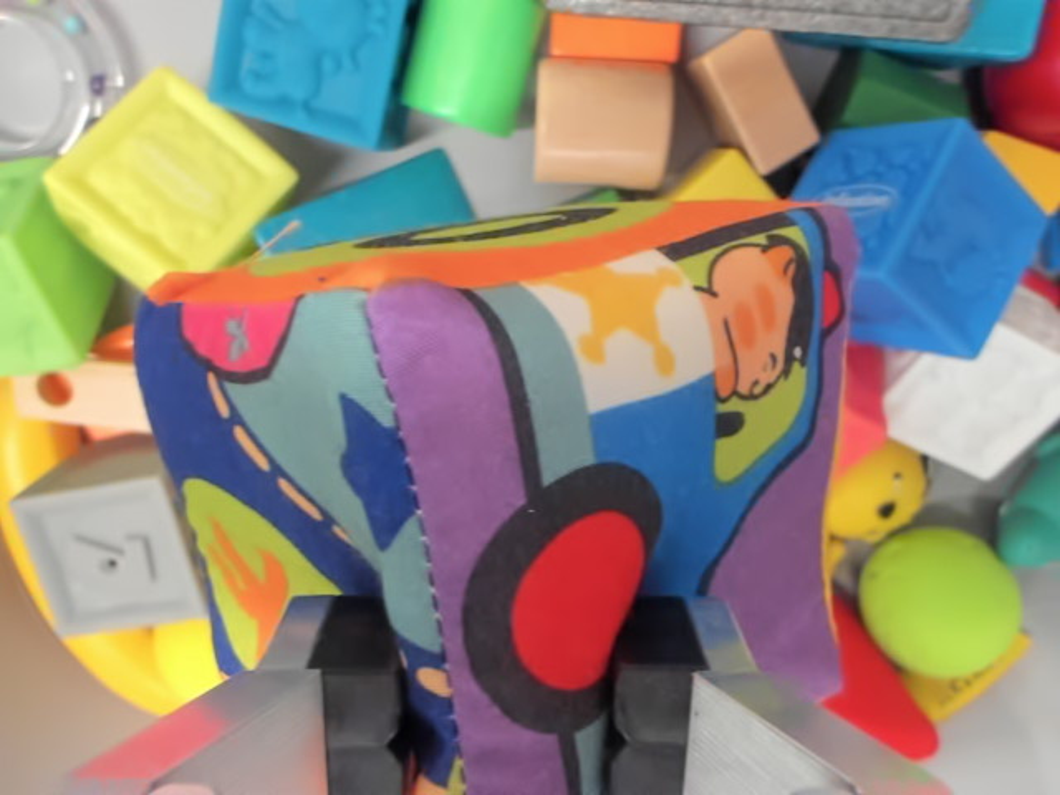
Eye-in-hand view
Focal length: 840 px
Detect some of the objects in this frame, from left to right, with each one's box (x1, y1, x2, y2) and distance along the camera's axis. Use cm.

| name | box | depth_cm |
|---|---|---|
| green toy block | [0, 157, 114, 376] | 28.8 |
| gray toy block | [12, 436, 207, 636] | 29.1 |
| wooden block | [13, 361, 151, 432] | 31.1 |
| yellow toy block | [45, 68, 296, 288] | 27.1 |
| blue toy block | [209, 0, 417, 149] | 26.9 |
| blue toy block | [255, 149, 475, 255] | 31.4 |
| green cylinder block | [402, 0, 545, 136] | 27.8 |
| wooden block | [535, 58, 674, 190] | 28.4 |
| wooden block | [548, 13, 682, 63] | 29.0 |
| yellow toy block | [669, 147, 777, 202] | 28.7 |
| wooden block | [687, 30, 820, 174] | 27.8 |
| blue toy block | [790, 0, 1045, 68] | 26.5 |
| blue toy block | [793, 119, 1045, 358] | 25.2 |
| green toy block | [817, 50, 971, 129] | 28.5 |
| yellow toy head | [825, 441, 928, 543] | 32.7 |
| green ball | [860, 528, 1022, 679] | 33.1 |
| white toy block | [884, 288, 1060, 480] | 30.1 |
| yellow toy block | [903, 633, 1032, 722] | 35.2 |

